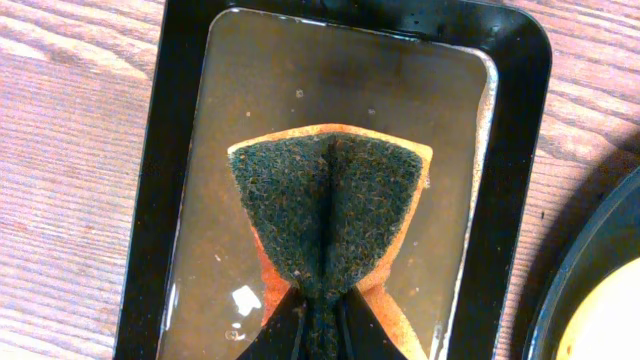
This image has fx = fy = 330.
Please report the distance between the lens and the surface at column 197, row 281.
I'd say 19.4 cm.
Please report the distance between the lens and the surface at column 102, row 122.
I'd say 19.3 cm.
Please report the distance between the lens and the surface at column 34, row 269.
I'd say 19.6 cm.
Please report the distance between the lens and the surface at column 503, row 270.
I'd say 16.1 cm.
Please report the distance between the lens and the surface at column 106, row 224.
I'd say 19.6 cm.
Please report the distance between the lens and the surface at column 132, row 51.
I'd say 19.1 cm.
